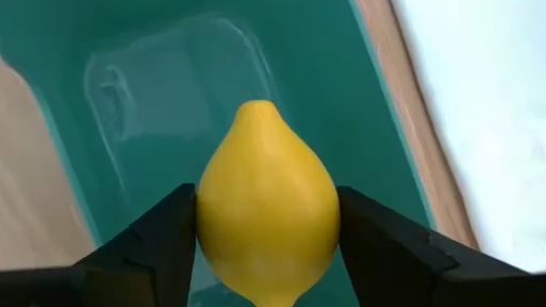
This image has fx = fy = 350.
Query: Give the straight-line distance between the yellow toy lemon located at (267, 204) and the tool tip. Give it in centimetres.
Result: 1.9 centimetres
